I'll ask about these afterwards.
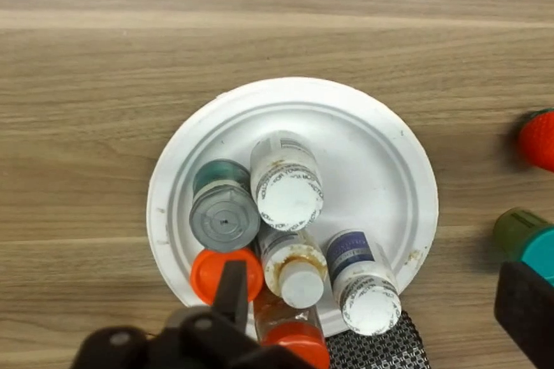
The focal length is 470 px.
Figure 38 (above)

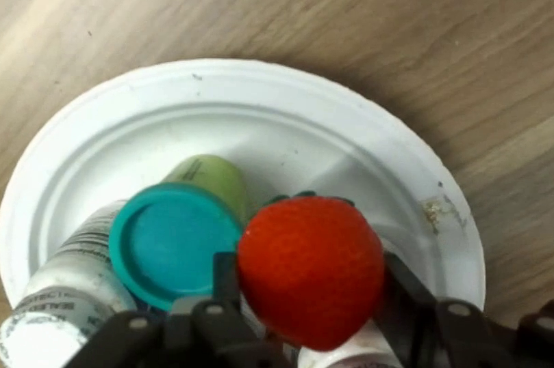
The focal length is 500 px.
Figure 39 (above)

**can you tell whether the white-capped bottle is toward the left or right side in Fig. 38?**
Right

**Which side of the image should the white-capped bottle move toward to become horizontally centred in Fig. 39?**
Right

